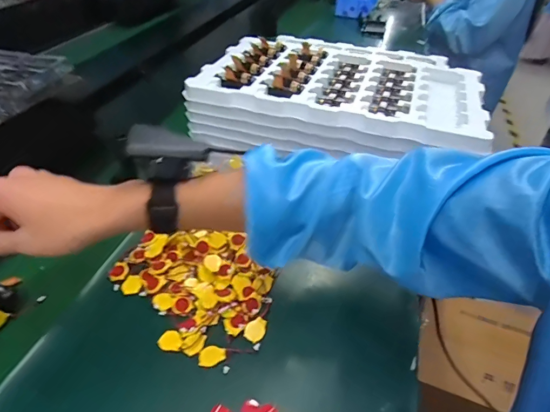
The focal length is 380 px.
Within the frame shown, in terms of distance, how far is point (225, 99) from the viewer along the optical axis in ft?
1.77

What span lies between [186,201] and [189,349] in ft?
0.48

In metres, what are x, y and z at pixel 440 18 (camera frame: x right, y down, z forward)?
(0.454, -0.514, 0.999)

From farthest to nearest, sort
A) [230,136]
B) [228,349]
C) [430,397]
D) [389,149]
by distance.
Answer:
[430,397]
[230,136]
[389,149]
[228,349]

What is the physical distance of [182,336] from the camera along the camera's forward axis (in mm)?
383

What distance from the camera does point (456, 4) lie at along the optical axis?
95.8 cm

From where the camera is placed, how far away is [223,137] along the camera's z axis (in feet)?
1.89

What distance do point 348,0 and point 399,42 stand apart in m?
0.24

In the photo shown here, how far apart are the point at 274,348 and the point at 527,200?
0.859 ft

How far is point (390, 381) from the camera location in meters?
0.36

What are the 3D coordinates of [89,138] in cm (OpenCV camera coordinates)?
(-34.7, -12.7, 72.2)

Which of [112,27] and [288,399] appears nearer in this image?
[288,399]

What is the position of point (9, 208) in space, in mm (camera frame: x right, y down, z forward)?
(-215, 1, 317)

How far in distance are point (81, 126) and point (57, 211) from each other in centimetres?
46.4

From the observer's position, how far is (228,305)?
0.40 metres

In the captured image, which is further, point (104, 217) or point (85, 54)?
point (85, 54)

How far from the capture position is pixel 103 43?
115.8 cm

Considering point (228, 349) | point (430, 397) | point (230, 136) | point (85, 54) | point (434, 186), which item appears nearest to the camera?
point (434, 186)

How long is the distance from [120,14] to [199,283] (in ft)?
3.58

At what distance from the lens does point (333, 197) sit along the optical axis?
1.097 ft

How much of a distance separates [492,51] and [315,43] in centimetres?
52.2

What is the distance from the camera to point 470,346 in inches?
34.41
